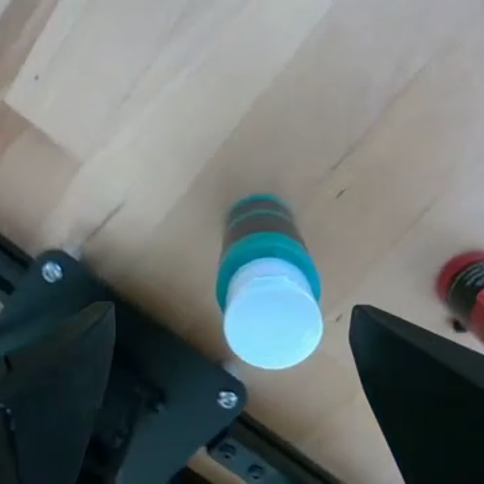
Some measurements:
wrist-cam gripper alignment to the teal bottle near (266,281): right: 1.1 cm, then up: 0.6 cm
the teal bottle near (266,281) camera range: 11.9 cm
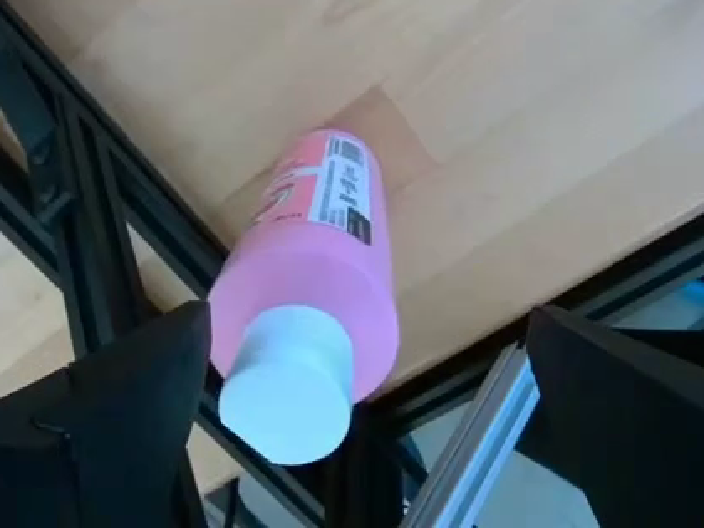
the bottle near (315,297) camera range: 12.4 cm
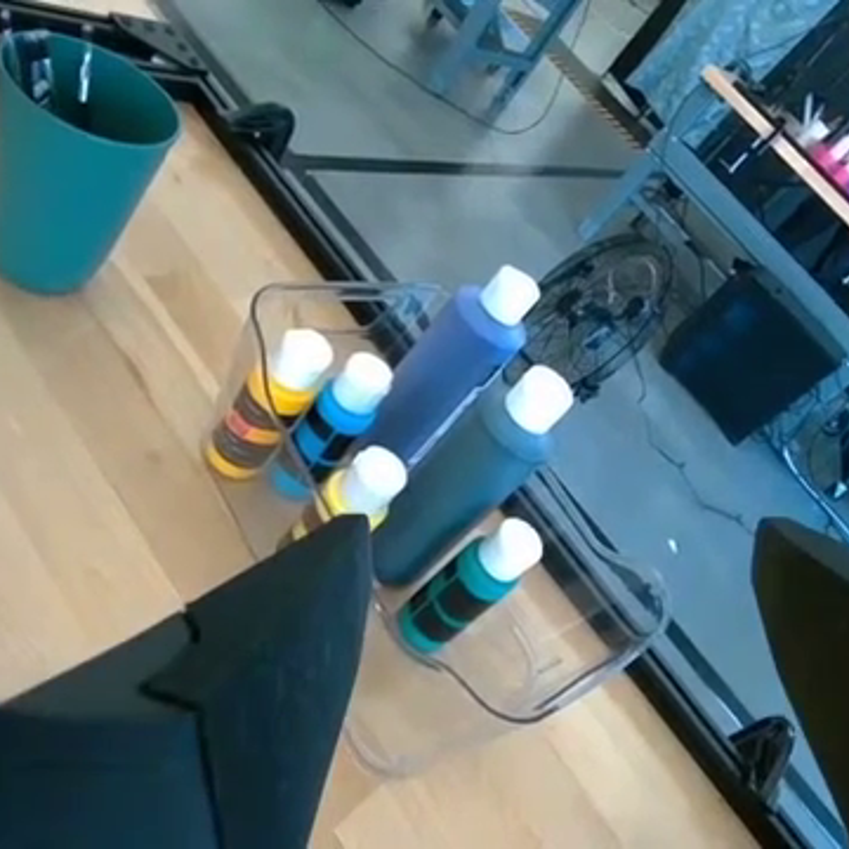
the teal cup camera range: 36.9 cm
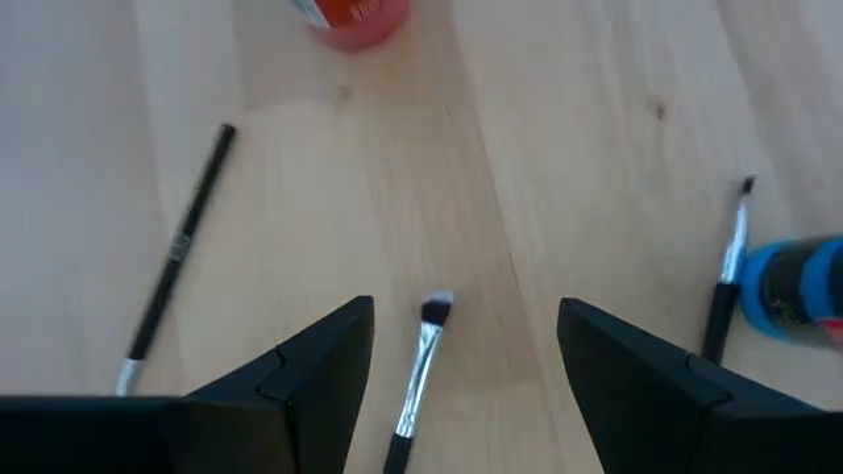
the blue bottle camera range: 11.9 cm
